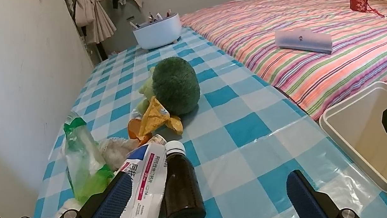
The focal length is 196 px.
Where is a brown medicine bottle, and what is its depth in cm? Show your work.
Position in the image: (183, 185)
Edge pixels: (165, 187), (197, 179)
Apparent size = √((197 - 165)² + (187 - 179)²) = 33 px
Real size ≈ 3.7 cm
Depth = focal length × real size / apparent size = 196 × 3.7 / 33 = 22.0 cm
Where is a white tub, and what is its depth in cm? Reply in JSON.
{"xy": [158, 34], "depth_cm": 72.8}
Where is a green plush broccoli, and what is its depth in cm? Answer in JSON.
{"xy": [175, 85], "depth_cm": 29.6}
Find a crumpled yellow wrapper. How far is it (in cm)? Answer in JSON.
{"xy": [158, 118], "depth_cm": 29.6}
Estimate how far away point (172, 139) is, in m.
0.318
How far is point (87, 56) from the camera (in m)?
1.378
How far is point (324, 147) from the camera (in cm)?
22.5
